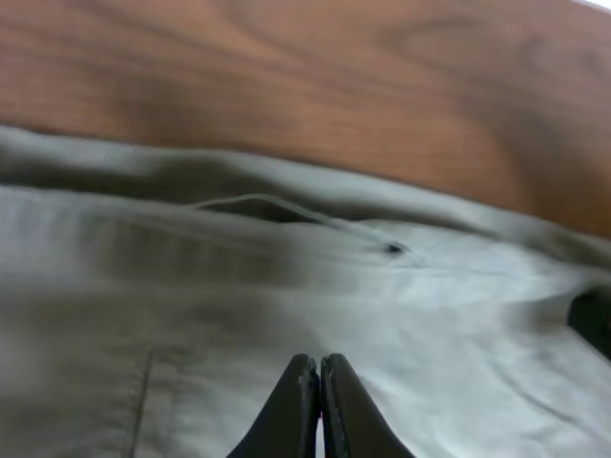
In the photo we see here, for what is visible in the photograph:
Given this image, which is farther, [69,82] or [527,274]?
[527,274]

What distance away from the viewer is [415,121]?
0.257 m

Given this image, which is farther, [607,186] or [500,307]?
[607,186]

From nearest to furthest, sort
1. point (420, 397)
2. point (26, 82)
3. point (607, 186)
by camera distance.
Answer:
1. point (26, 82)
2. point (420, 397)
3. point (607, 186)

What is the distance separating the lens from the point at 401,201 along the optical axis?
0.746 ft

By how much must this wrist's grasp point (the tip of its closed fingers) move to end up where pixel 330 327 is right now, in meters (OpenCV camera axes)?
(0.009, 0.012, 0.097)

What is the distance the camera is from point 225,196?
19.5 cm

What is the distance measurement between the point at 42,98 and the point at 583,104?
387 mm

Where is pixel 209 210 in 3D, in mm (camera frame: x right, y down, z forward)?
(-43, -8, 189)

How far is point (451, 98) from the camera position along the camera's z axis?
27.7cm

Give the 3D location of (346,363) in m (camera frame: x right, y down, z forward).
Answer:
(0.009, 0.028, 0.086)

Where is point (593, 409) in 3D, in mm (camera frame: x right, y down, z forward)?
(164, 103, 227)

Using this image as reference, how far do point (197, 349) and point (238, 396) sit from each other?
25 millimetres

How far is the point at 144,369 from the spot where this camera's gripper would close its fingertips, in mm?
96

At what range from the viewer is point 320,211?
20.8 cm

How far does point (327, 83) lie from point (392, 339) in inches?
5.78

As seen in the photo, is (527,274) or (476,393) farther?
(527,274)

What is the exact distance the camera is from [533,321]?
232 millimetres

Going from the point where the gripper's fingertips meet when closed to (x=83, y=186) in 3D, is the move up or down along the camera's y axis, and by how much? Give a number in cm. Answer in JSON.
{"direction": "up", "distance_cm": 5.2}

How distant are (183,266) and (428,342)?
0.409 feet

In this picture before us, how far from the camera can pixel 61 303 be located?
160mm

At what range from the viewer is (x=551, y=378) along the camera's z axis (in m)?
0.225

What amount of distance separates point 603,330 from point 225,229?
7.27 inches

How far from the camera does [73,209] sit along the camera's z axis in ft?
0.542

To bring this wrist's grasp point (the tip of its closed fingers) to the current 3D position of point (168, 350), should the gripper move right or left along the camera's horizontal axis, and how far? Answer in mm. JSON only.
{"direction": "left", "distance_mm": 57}

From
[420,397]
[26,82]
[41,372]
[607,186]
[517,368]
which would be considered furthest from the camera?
[607,186]

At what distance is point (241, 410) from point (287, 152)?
12.4 centimetres
